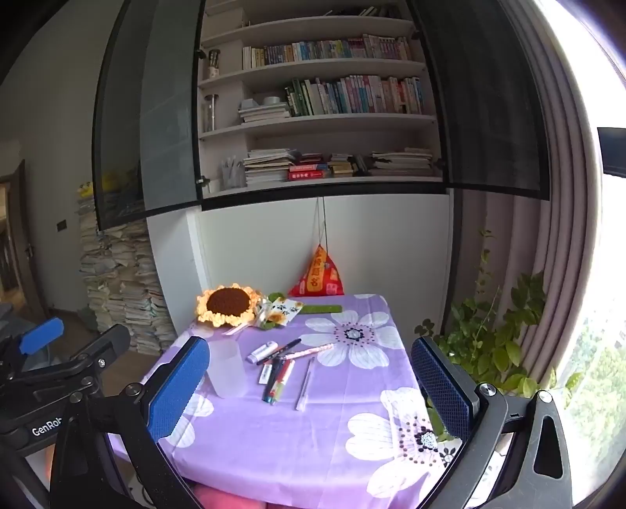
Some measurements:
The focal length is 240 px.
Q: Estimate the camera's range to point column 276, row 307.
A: 66.6 cm.
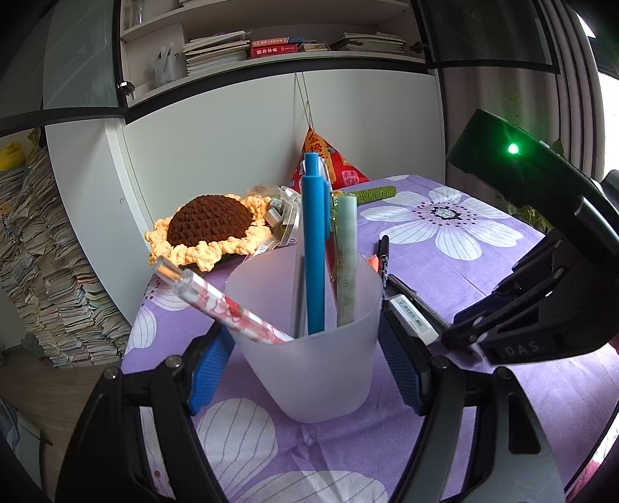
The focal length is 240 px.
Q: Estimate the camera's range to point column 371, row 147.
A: 68.3 cm.
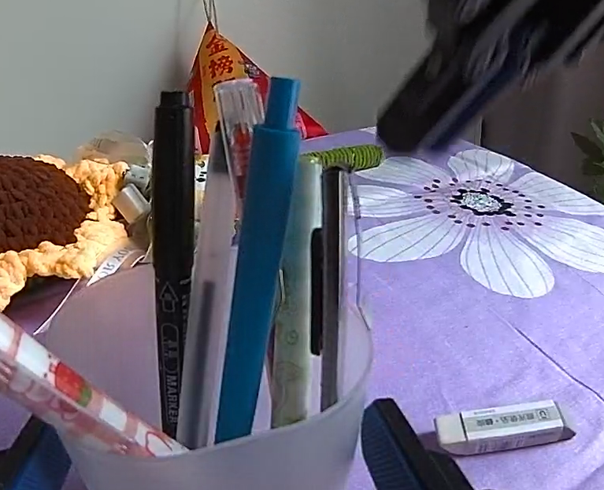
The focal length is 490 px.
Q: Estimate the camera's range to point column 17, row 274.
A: 23.5 cm.
